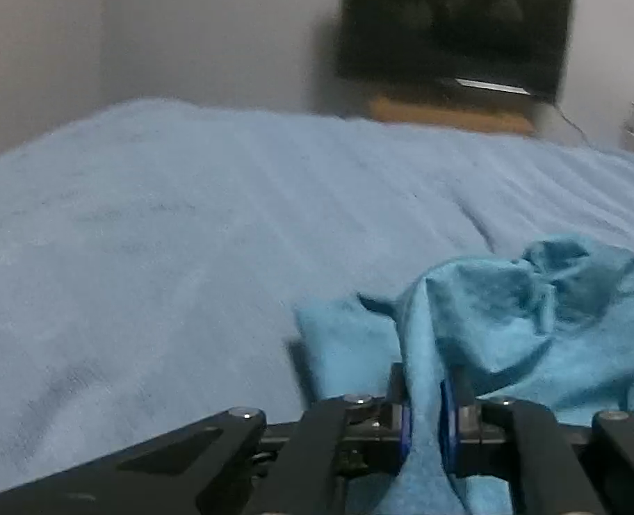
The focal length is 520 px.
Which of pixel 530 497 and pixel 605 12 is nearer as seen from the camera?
pixel 530 497

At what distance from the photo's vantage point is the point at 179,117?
0.836 metres

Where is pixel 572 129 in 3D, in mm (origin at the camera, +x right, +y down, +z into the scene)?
(973, -504, 1788)

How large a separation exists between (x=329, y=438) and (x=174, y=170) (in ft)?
1.817

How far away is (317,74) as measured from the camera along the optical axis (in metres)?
1.927

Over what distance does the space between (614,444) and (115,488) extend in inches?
3.24

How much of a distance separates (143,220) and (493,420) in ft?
1.408

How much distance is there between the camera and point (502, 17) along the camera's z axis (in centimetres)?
156.3

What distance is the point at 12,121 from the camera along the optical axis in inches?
69.36

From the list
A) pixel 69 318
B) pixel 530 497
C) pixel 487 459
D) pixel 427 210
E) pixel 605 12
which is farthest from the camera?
pixel 605 12

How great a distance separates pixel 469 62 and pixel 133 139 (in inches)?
52.68

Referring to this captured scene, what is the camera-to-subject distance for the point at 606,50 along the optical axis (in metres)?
1.635

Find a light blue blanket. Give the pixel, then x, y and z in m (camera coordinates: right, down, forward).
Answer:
(134, 240), at (-0.160, -0.014, 0.434)

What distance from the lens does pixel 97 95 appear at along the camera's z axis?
2136 mm

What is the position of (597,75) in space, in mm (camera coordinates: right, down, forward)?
(1046, -711, 1685)

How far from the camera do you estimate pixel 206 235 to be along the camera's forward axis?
0.453 m

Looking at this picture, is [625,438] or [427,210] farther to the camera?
[427,210]

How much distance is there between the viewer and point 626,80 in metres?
1.657
